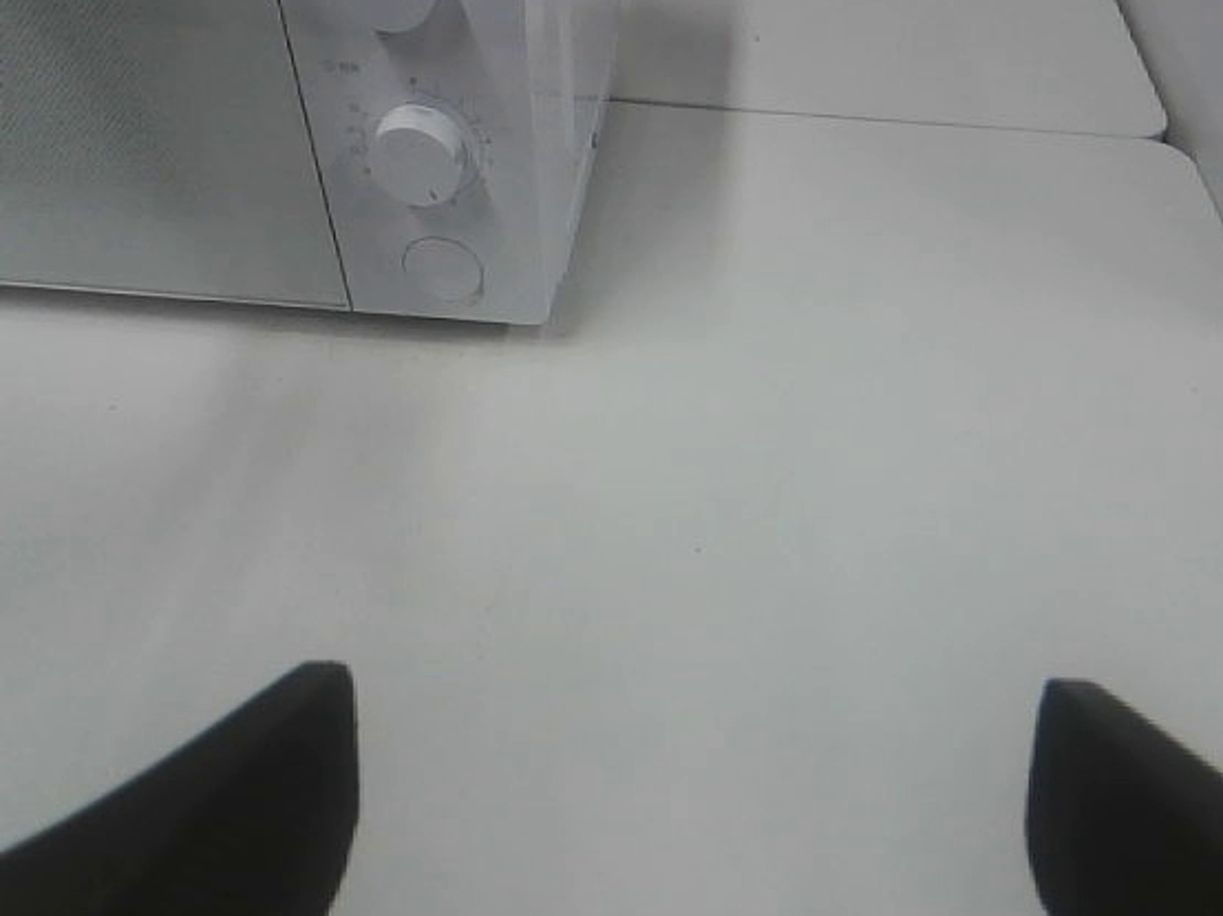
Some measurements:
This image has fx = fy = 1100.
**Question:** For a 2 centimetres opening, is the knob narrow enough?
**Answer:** No

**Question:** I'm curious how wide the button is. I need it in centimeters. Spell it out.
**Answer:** Four centimetres

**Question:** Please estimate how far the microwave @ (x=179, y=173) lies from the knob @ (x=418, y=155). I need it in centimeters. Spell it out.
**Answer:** Eleven centimetres

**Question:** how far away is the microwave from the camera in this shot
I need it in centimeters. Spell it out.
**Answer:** Forty-seven centimetres

